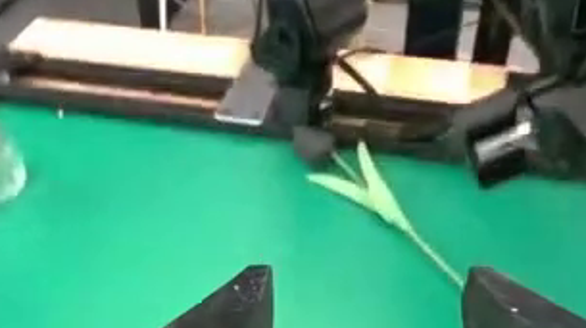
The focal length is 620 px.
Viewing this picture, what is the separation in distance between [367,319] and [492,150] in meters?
0.19

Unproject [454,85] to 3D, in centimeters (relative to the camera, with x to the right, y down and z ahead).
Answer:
(17.5, -8.5, 67.6)

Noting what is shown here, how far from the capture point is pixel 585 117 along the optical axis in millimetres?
294

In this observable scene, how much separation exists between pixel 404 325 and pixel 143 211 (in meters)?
0.25

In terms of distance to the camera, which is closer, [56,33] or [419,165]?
[419,165]

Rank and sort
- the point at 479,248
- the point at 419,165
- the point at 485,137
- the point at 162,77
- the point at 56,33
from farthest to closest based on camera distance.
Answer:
1. the point at 56,33
2. the point at 162,77
3. the point at 419,165
4. the point at 479,248
5. the point at 485,137

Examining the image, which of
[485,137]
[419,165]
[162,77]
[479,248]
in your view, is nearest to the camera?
[485,137]

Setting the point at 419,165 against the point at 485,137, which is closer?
the point at 485,137

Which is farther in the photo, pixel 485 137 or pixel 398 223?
pixel 398 223

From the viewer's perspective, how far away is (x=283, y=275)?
50.0cm

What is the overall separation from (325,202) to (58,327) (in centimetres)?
24.4

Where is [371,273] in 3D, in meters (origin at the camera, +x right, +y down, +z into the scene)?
(0.064, 0.089, 0.500)

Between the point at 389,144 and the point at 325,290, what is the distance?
0.17 metres

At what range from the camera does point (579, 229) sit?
0.53 meters

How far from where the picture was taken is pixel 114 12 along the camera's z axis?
8.249 feet

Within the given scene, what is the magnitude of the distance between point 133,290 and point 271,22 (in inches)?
9.90

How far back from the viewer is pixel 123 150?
2.040 feet

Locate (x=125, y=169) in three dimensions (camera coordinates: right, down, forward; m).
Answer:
(-0.161, 0.006, 0.602)

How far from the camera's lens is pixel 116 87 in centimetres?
69.3

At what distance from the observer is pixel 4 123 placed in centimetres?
66.0

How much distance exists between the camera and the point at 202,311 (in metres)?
0.09

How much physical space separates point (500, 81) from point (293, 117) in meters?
0.25

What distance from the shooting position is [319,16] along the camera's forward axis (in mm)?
517
